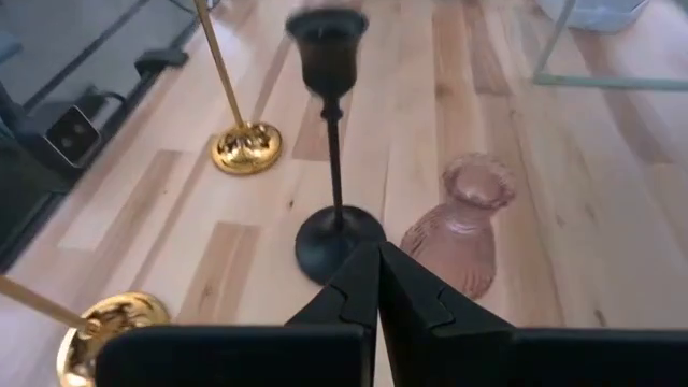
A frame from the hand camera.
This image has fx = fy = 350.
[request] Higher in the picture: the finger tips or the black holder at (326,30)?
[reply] The black holder at (326,30).
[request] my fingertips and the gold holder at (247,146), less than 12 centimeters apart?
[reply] No.
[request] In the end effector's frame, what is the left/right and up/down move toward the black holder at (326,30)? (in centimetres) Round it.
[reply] 2 centimeters left, 7 centimeters up.
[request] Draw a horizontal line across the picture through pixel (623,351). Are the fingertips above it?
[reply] Yes.
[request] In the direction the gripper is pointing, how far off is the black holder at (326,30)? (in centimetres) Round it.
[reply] 5 centimeters.
